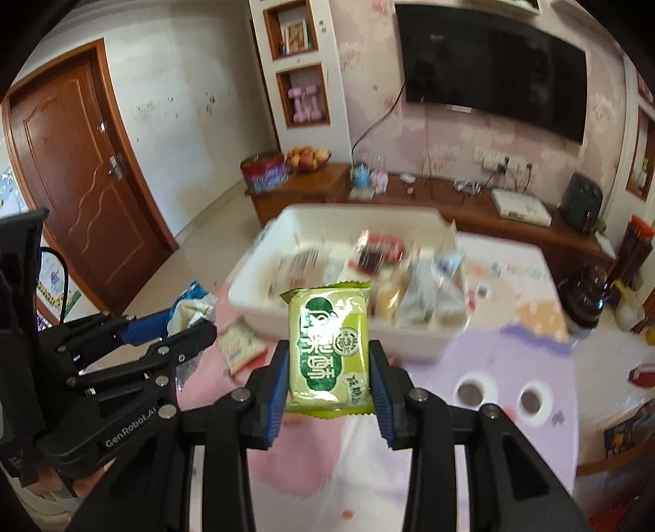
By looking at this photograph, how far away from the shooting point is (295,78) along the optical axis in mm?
1118

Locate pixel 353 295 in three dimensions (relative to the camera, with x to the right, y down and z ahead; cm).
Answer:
(1.2, 0.6, 11.9)

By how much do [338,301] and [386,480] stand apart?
0.241m

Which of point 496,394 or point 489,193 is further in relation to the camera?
point 489,193

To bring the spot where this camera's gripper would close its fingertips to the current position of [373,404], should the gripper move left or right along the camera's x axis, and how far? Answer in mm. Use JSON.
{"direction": "right", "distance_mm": 18}

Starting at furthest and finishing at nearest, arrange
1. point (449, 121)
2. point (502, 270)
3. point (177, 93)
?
point (177, 93) → point (449, 121) → point (502, 270)

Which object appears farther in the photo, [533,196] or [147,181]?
[147,181]

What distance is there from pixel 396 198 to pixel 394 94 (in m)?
0.611

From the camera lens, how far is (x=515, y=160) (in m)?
1.004

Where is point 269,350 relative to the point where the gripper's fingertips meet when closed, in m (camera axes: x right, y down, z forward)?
(-0.088, 0.066, 0.229)

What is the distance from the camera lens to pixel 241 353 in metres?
0.346

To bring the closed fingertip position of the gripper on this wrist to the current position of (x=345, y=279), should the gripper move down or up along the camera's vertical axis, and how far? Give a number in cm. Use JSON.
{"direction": "up", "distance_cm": 4.1}

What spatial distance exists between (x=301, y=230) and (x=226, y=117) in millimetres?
2395

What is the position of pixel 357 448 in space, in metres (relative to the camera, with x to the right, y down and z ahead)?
(0.035, 0.195, 0.245)

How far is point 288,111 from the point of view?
4.031 feet

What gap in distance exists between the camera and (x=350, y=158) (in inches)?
52.95

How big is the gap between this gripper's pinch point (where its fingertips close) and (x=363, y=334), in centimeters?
2.6

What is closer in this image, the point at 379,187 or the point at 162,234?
the point at 379,187

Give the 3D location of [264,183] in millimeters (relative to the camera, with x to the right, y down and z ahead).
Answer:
(-320, -492, 1159)

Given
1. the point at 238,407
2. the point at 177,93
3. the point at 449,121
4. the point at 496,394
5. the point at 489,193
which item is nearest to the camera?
the point at 238,407

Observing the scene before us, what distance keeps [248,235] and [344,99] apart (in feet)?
3.894

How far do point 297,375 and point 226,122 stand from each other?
9.070ft

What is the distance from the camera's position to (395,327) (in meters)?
0.260

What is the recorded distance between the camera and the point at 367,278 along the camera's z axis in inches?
16.83

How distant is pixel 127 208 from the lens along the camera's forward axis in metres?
1.482

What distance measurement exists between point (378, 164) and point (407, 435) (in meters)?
1.419

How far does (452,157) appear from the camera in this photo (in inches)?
46.62
